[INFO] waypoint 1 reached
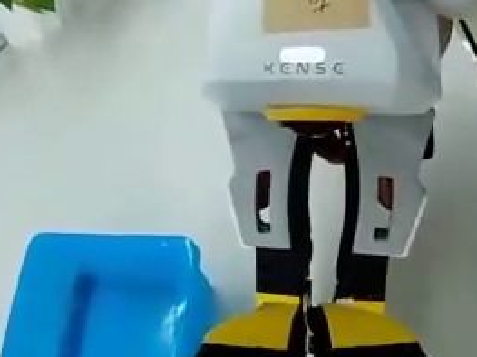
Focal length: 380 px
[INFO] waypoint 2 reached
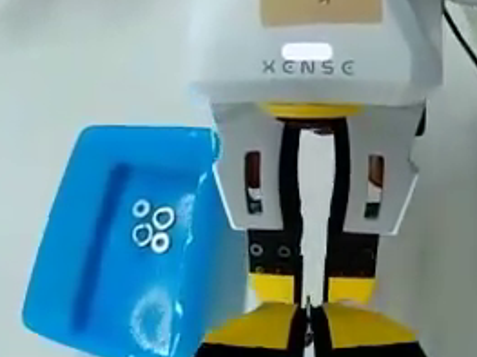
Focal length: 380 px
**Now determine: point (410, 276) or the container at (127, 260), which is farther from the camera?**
the container at (127, 260)

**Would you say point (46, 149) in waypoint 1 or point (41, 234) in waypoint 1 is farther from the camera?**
point (46, 149) in waypoint 1

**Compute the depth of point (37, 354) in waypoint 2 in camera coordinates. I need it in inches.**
10.3 inches

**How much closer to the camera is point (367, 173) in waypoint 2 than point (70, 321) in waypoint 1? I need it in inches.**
3.7 inches

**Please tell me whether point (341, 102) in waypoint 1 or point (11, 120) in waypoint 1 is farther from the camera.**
point (11, 120) in waypoint 1

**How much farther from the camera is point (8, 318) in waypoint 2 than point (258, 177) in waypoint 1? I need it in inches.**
4.7 inches

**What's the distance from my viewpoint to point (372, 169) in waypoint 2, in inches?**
5.7 inches

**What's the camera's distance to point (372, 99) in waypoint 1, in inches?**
3.3 inches

